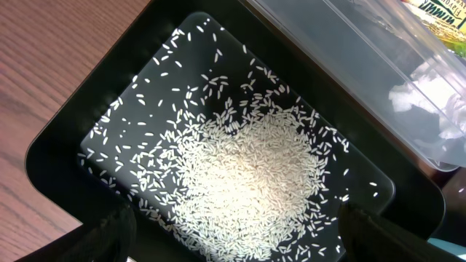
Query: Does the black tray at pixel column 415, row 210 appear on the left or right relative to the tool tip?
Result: Right
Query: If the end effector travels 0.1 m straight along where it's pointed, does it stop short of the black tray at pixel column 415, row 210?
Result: No
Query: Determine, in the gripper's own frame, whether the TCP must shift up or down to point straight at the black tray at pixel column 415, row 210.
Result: Down
